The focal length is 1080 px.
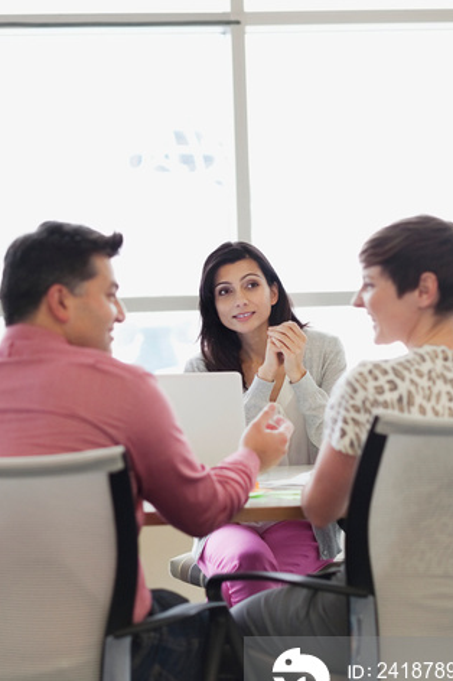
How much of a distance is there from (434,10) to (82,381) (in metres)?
3.20

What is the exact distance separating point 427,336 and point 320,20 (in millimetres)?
2600

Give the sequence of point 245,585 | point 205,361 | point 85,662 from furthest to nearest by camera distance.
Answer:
point 205,361
point 245,585
point 85,662

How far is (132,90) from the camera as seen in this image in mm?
4261

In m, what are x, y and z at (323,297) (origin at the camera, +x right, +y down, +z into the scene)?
(0.39, -0.17, 4.34)

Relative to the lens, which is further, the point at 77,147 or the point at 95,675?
the point at 77,147

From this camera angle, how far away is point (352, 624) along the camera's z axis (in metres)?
1.75

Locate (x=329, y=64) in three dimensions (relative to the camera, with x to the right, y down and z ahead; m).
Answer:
(0.42, -1.12, 4.37)

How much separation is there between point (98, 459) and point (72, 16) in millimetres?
3073

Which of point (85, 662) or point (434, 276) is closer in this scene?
point (85, 662)

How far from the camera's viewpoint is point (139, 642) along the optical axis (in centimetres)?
167

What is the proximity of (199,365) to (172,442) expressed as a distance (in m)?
1.50

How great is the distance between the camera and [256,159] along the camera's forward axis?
4326 millimetres

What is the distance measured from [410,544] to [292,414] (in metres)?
1.26

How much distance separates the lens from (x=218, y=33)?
4.29 meters

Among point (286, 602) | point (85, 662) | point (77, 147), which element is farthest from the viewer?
point (77, 147)

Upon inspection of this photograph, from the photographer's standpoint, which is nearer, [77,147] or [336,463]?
[336,463]

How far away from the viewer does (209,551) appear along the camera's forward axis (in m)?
2.52

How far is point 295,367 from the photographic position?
2.97 metres

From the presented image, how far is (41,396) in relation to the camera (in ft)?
5.35

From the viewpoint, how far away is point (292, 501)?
206cm

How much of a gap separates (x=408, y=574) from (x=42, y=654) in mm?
583

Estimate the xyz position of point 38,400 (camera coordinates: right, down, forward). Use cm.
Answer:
(-28, 9, 163)
